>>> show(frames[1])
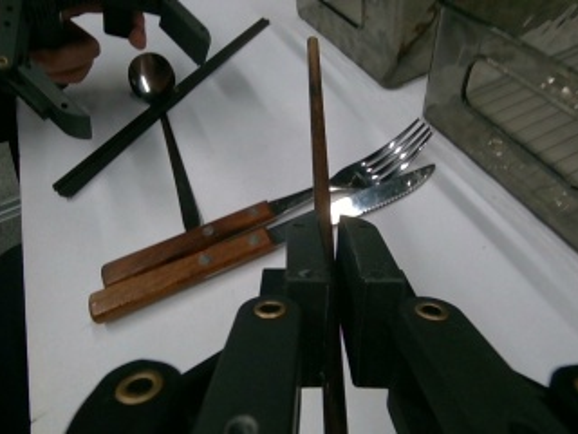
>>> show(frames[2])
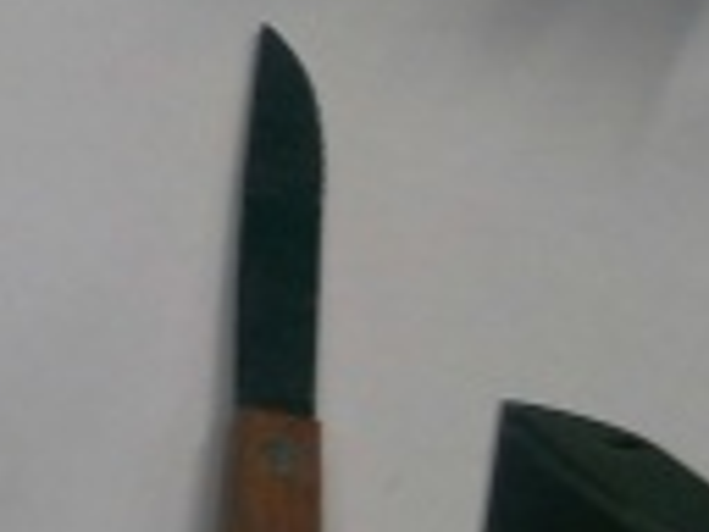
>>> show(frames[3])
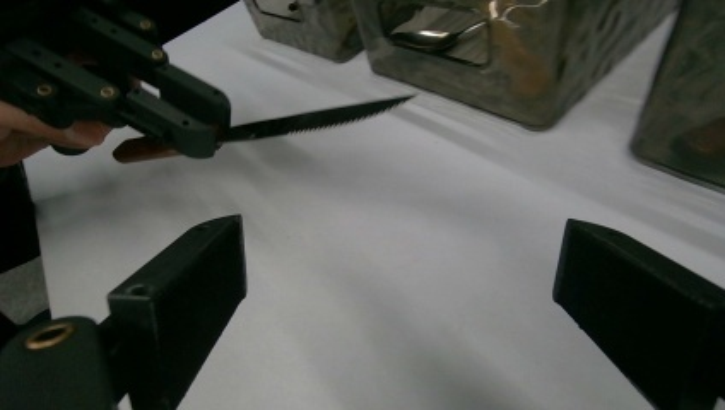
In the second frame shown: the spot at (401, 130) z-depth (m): 0.248
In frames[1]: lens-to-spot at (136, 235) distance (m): 0.236
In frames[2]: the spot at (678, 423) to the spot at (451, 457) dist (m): 0.041
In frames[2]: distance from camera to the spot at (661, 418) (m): 0.210
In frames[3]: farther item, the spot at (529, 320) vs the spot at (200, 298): spot at (529, 320)
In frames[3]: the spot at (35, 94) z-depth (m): 0.157
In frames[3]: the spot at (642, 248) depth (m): 0.076
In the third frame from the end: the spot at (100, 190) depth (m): 0.262
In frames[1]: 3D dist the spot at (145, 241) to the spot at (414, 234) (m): 0.154
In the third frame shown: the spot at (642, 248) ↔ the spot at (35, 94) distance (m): 0.220
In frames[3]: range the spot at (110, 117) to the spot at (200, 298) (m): 0.141
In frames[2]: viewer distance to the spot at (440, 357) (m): 0.206
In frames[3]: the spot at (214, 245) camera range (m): 0.077
